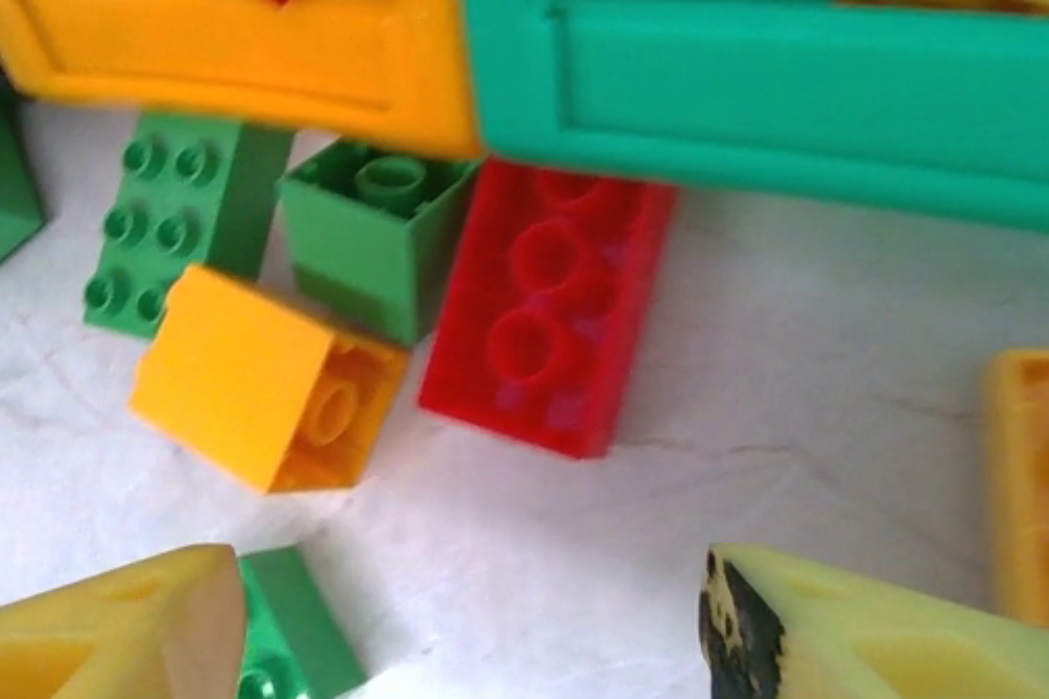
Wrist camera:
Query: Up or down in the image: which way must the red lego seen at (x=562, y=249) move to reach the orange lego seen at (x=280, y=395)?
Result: Down
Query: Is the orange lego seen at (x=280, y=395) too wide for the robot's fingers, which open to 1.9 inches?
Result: No
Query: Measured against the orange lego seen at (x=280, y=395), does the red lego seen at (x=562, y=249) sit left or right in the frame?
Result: Right
